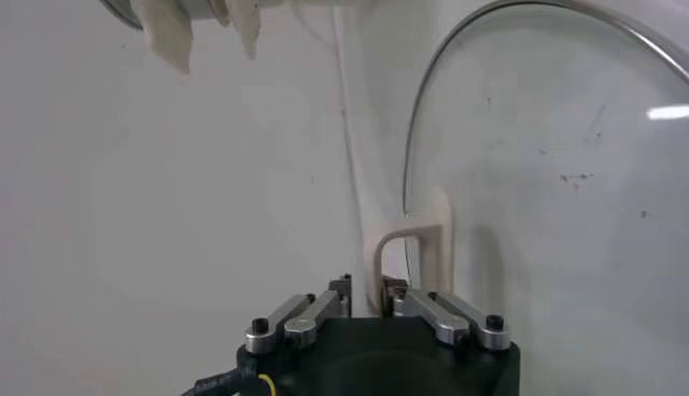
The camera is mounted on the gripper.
Operator: Where in the image do you see the cover, and how far from the camera (in inches)? It may not be in the frame, in which case answer NOT_FOUND.
Robot: (561, 193), 6.2 inches
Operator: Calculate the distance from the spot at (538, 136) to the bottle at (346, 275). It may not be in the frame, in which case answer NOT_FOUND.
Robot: NOT_FOUND
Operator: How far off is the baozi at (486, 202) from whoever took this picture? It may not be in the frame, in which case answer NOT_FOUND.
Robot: NOT_FOUND
